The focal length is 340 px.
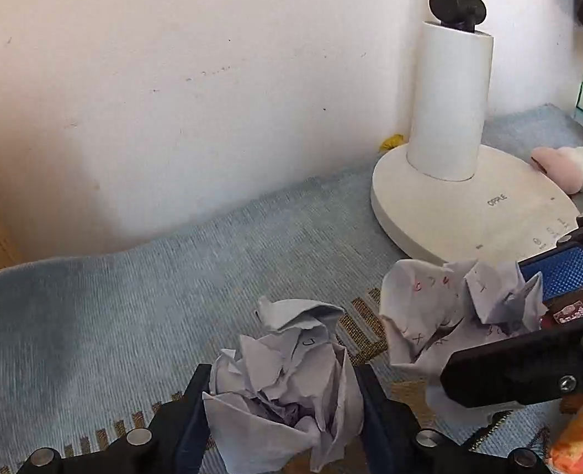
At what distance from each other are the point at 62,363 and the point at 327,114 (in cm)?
22.3

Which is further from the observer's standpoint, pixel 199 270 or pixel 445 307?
pixel 199 270

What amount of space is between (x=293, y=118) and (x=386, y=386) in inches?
6.72

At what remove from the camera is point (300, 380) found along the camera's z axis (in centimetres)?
9.2

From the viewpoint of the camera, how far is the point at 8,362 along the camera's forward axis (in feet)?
0.33

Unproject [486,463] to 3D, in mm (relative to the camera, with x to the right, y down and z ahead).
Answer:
(49, 53, 59)

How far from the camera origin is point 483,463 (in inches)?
2.34

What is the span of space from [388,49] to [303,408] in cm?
24.0

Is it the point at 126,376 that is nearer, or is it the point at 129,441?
the point at 129,441

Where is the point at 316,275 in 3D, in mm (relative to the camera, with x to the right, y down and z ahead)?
(13, 20, 175)

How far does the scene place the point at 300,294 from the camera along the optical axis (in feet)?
0.55

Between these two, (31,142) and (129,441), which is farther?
(31,142)

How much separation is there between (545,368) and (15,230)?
24.4 cm

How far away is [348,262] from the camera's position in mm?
180

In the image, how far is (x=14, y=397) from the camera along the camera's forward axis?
101mm

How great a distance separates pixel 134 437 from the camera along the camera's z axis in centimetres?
6.7

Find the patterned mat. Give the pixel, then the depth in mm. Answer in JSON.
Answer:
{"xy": [75, 325], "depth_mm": 147}

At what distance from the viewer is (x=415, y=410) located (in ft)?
0.38
